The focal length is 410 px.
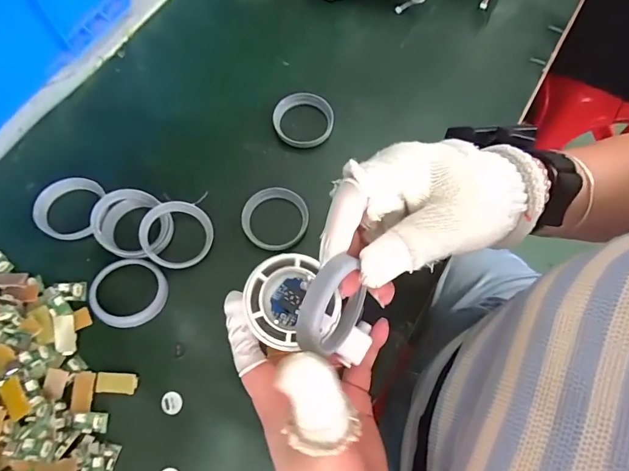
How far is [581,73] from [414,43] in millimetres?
532

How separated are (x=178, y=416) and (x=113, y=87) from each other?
33.8cm

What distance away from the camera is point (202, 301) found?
360 millimetres

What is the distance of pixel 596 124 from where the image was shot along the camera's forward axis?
0.945 metres

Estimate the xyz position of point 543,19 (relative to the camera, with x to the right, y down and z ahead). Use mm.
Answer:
(269, -253, 481)

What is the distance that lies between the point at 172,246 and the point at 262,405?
182 mm

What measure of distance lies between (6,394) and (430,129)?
0.514m

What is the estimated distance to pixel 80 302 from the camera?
35.0cm

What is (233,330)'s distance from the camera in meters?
0.263

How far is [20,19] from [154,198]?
19.7 centimetres

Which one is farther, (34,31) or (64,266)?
(34,31)

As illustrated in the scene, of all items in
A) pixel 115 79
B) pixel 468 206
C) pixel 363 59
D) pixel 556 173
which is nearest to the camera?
pixel 468 206

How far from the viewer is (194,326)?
347 millimetres

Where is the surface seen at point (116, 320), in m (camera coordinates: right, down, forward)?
(-0.158, 0.069, 0.332)

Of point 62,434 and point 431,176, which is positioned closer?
point 431,176

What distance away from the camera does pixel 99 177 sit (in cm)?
39.6

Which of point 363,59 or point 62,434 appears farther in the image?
point 363,59

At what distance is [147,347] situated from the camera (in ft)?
1.081

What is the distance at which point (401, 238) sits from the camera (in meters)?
0.222

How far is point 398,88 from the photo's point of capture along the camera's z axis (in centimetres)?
51.6

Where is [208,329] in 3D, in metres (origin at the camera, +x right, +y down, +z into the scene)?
(-0.090, 0.081, 0.349)

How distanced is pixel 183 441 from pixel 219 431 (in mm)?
27

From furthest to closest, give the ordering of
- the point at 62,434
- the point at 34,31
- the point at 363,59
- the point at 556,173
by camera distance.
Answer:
the point at 363,59 → the point at 34,31 → the point at 62,434 → the point at 556,173
